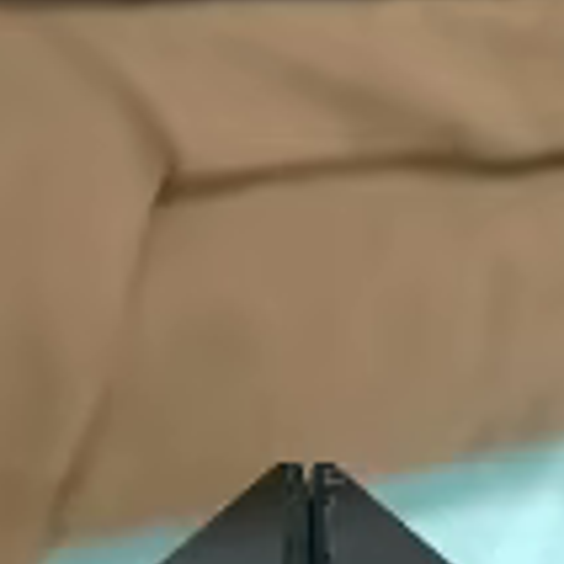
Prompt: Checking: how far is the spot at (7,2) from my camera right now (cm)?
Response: 26.5 centimeters

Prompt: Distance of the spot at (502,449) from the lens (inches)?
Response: 13.0 inches

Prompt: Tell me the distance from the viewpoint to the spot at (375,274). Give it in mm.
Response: 310 millimeters

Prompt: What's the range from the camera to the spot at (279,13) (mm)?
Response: 293 millimeters

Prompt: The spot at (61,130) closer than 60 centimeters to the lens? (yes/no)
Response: Yes

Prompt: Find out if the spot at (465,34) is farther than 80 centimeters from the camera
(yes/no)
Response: No

